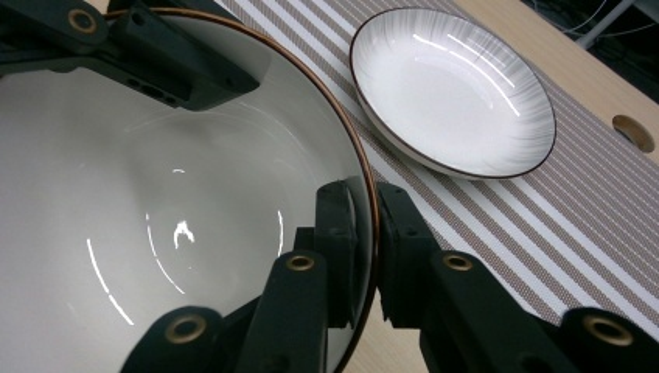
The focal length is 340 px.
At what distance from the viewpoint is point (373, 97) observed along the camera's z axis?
0.275 m

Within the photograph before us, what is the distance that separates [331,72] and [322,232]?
0.801 ft

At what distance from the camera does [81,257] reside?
12.5cm

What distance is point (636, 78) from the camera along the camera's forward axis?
1699mm

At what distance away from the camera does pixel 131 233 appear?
0.445 ft

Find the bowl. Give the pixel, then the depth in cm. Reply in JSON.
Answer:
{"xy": [156, 202], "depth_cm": 13.8}

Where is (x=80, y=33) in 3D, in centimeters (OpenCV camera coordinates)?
(-5.3, -3.2, 7.1)

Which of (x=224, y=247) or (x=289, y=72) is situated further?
(x=224, y=247)

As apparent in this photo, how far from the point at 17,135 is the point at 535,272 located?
293 millimetres

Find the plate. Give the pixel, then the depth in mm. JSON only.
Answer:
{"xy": [454, 89], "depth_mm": 307}

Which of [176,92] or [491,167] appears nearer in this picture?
[176,92]

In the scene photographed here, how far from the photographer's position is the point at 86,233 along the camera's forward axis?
0.411ft

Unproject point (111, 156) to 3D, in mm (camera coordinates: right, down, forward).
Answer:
(-78, -11, 121)

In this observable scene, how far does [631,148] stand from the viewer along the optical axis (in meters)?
0.343

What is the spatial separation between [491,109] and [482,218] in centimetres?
11.1

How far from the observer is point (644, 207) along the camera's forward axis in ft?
0.999

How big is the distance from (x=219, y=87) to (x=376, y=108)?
0.200 meters

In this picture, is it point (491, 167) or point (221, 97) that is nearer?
point (221, 97)

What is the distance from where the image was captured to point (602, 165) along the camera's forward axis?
318mm
